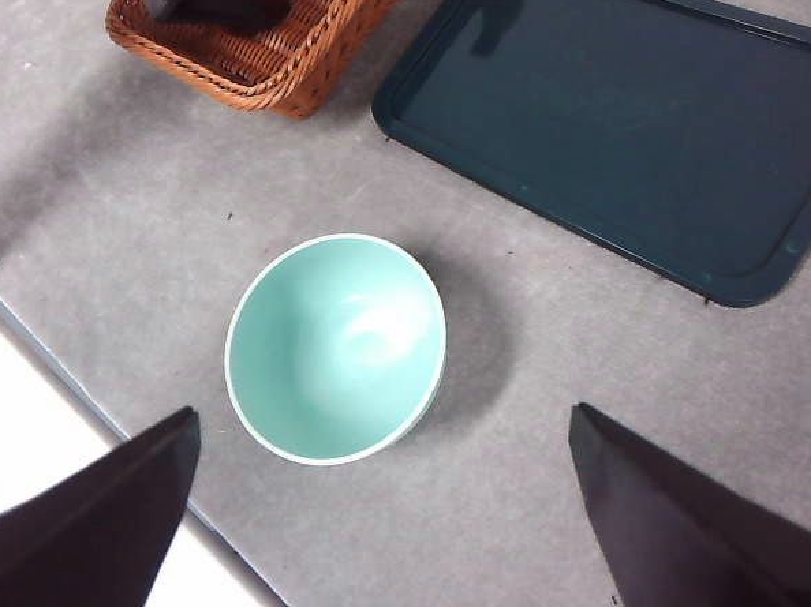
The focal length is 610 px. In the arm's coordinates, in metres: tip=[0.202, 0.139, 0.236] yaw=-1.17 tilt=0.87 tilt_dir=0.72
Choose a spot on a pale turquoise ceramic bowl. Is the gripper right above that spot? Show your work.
Pale turquoise ceramic bowl: pixel (335, 347)
Spot straight below the gripper: (533, 514)
Gap right in the picture ≈ -0.106 m
Gap up in the picture ≈ 0.094 m
Picture right, in the arm's axes = (cos(yaw), sin(yaw)) = (cos(-1.17), sin(-1.17)) = (0.390, -0.921)
Picture up, in the arm's axes = (-sin(yaw), cos(yaw)) = (0.921, 0.390)
Move = gap right × picture right + gap up × picture up = -0.106 × (0.390, -0.921) + 0.094 × (0.921, 0.390) = (0.045, 0.134) m
Target = tip + move = (0.202, 0.139) + (0.045, 0.134) = (0.247, 0.273) m
Distance to move = √(0.045² + 0.134²) = 0.141 m
Lined up (within 0.02 m)? 0.141 ≥ 0.02, so no
